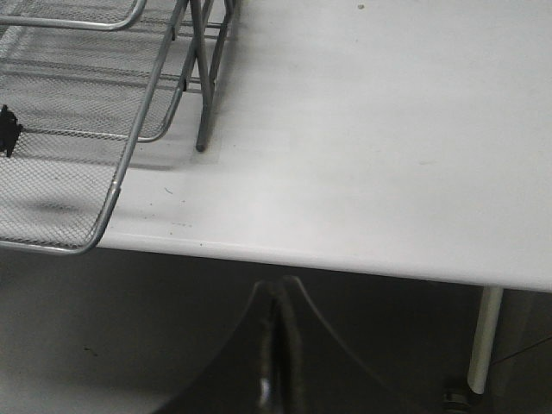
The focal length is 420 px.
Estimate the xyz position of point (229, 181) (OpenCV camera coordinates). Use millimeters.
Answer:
(-45, -16, 438)

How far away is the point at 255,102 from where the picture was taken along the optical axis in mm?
496

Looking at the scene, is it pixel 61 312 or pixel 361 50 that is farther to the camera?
pixel 61 312

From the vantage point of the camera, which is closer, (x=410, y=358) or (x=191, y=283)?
(x=410, y=358)

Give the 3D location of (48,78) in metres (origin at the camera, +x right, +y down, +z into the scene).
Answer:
(-0.266, -0.141, 0.508)

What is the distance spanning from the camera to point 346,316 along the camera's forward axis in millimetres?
1009

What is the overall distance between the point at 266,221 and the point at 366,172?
11.8 centimetres

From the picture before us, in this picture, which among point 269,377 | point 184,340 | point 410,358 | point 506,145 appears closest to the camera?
point 269,377

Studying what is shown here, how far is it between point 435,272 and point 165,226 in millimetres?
256

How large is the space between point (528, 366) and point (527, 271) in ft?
1.817

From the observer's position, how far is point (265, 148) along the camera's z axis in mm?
460

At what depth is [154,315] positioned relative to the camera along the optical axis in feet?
3.510

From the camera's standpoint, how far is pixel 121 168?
0.297m

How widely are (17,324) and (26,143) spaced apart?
796mm

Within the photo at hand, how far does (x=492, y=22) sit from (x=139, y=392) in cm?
99.4

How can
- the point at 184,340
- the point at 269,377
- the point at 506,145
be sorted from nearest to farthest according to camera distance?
the point at 269,377
the point at 506,145
the point at 184,340

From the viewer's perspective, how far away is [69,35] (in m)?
0.544

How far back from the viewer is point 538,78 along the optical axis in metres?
0.514

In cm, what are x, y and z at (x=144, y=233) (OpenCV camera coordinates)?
(-12.4, 3.5, 40.8)

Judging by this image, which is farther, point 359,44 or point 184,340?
point 184,340

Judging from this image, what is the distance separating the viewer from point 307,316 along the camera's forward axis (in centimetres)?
9.0

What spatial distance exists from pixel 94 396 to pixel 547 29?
3.627 ft

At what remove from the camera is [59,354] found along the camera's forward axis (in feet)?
3.376
